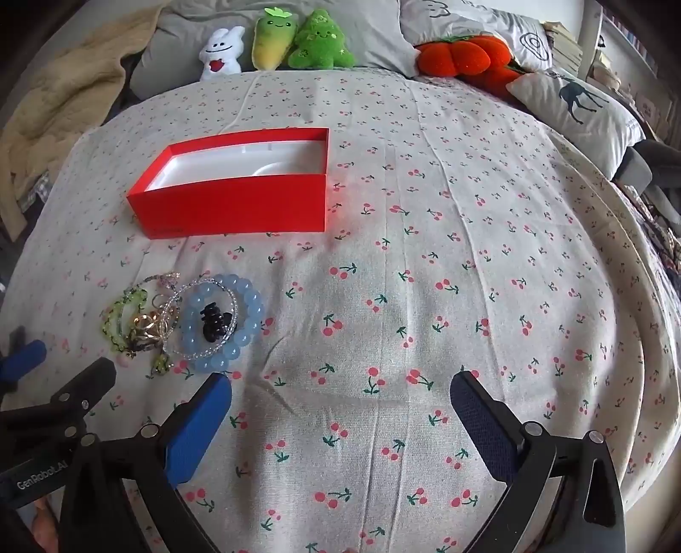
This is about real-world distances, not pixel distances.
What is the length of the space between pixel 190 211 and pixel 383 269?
0.164 meters

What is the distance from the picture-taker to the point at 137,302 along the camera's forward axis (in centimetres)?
16.9

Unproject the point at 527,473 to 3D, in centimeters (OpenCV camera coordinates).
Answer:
(4.9, 4.6, 4.4)

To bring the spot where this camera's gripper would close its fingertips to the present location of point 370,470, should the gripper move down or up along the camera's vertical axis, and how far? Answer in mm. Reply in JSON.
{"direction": "down", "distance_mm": 54}

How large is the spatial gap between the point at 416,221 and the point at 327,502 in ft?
0.726

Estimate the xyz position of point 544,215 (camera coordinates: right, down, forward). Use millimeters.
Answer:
(258, -107, 248)

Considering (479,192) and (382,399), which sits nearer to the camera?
(382,399)

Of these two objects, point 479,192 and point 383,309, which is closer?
point 383,309

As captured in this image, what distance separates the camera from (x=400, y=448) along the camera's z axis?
124 mm

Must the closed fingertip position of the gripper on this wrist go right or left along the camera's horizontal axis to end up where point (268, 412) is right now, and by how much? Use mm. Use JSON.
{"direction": "left", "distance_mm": 41}

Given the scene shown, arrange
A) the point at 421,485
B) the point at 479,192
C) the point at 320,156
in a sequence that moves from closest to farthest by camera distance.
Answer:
the point at 421,485 < the point at 320,156 < the point at 479,192

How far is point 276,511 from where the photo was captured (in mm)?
101

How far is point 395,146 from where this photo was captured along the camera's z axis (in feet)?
0.930

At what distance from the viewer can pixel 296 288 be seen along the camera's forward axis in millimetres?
184

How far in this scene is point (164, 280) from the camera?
0.183 meters

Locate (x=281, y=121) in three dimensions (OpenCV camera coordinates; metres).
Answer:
(-0.087, -0.256, 0.306)

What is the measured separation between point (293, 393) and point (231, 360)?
1.89 inches

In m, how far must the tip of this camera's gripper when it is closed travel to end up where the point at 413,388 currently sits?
0.047

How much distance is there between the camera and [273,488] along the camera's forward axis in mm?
107

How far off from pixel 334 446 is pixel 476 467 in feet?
0.284

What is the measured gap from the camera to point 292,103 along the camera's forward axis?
0.330 meters

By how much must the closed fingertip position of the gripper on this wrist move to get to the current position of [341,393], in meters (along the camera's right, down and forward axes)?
(-0.001, 0.016, 0.011)

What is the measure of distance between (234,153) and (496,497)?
350 millimetres

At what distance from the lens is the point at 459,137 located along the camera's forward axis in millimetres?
335

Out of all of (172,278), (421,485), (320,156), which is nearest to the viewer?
(421,485)

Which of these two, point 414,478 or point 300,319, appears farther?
point 300,319

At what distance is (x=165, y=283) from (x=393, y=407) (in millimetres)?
195
